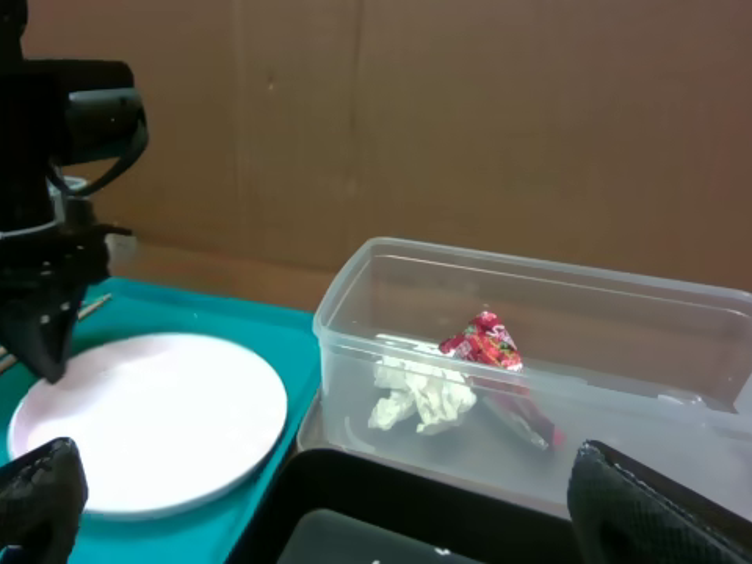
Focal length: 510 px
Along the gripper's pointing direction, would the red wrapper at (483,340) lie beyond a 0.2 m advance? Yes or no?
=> Yes
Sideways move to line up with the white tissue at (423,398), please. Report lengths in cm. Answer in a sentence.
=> Centering the tool tip on the white tissue at (423,398) calls for a sideways translation of 6.0 cm right.
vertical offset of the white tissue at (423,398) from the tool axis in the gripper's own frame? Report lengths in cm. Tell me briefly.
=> The gripper should go 12.5 cm down.
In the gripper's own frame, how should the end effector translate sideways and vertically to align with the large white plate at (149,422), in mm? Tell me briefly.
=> Go 129 mm left and 176 mm down.
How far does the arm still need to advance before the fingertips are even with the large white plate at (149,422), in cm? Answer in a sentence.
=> Along the tool axis, the large white plate at (149,422) sits beyond the tool tip by 22.0 cm.
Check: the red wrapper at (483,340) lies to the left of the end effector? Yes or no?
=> No
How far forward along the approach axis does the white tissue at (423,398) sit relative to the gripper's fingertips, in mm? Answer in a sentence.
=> The approach depth from the fingertips to the white tissue at (423,398) is about 182 mm.
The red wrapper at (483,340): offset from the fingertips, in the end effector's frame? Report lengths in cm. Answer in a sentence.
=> The gripper should go 13.0 cm right, 15.1 cm down and 29.4 cm forward.
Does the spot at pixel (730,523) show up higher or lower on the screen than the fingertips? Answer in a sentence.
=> In the frame, the spot at pixel (730,523) appears lower than the fingertips.
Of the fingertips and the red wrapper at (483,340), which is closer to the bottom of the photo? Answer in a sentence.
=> The fingertips are closer to the bottom edge than the red wrapper at (483,340).
